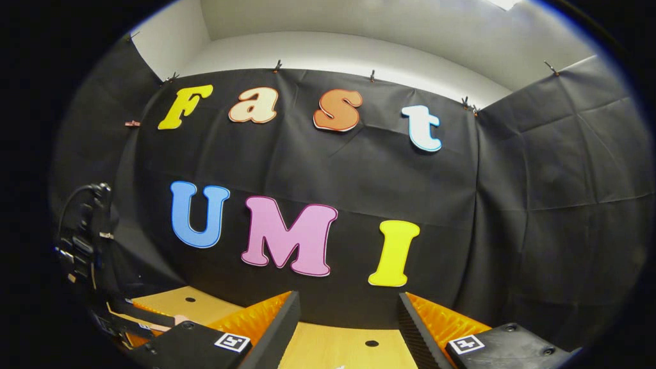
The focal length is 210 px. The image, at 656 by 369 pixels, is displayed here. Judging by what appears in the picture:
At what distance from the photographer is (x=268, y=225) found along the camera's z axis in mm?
704

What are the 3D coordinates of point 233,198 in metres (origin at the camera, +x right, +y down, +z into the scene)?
(-0.364, 0.052, 0.726)

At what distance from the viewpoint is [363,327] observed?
2.164 ft

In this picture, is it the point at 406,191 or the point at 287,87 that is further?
the point at 287,87

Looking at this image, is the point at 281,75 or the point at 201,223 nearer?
the point at 201,223

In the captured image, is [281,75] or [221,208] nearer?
[221,208]

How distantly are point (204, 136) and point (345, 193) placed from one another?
0.687 metres

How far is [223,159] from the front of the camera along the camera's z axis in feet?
2.485

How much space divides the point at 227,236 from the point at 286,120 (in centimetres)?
56.6

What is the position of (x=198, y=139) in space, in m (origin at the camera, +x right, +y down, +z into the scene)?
(-0.588, -0.240, 0.770)

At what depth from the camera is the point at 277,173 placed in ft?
2.432

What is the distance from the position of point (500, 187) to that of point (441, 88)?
51.19 inches

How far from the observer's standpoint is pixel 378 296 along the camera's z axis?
0.655 m

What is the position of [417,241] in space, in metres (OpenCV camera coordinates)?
(0.332, 0.237, 0.682)

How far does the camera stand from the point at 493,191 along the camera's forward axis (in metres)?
0.630

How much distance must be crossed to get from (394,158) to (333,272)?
0.536 meters

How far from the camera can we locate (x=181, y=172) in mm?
733

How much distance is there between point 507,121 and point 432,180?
537 mm

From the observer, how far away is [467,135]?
78.6cm

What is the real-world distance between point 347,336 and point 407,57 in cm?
235.0

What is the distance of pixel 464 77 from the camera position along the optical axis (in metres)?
1.446
